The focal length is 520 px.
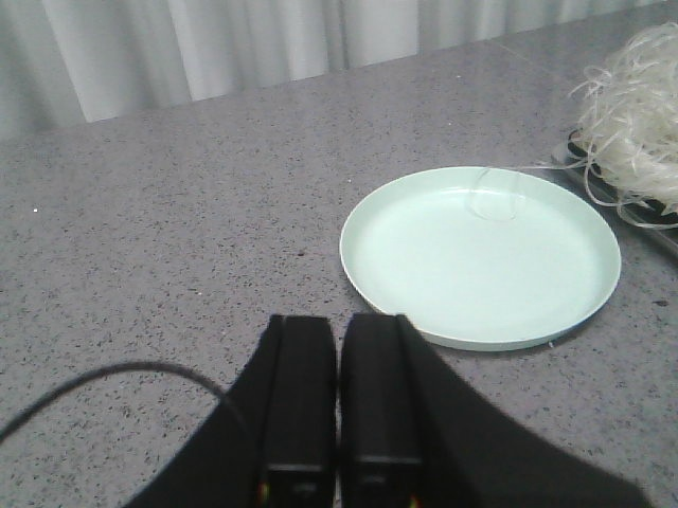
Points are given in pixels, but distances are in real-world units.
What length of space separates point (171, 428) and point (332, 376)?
0.229m

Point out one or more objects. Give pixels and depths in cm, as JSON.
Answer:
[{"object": "plate", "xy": [482, 259], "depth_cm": 36.6}]

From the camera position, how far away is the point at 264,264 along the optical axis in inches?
15.30

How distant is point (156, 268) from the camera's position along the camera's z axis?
0.395 metres

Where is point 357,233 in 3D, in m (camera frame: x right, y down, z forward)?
(0.013, 0.002, 0.387)

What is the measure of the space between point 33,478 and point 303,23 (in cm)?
53.6

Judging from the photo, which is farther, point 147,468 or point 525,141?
point 525,141

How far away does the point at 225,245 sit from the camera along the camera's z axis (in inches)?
16.14

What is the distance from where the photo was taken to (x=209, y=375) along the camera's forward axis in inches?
12.31

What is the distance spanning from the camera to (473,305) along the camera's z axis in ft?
1.096

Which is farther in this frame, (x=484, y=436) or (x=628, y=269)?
(x=628, y=269)

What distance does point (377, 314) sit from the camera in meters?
0.115

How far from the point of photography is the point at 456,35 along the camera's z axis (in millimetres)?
722

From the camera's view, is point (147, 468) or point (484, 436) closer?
point (484, 436)

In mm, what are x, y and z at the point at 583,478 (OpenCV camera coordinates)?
(29, 29, 62)

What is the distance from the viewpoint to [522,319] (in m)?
0.321

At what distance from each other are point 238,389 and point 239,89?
625mm

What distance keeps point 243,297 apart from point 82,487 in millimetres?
142
